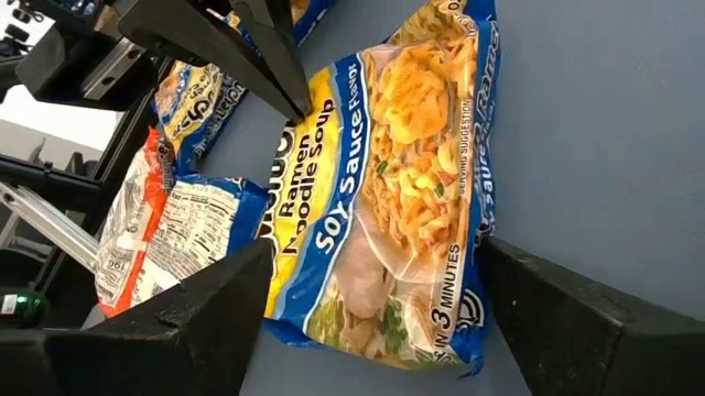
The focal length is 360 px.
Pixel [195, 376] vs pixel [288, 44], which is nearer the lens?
pixel [195, 376]
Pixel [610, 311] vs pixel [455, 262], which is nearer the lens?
pixel [610, 311]
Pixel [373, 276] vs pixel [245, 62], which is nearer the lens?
pixel [373, 276]
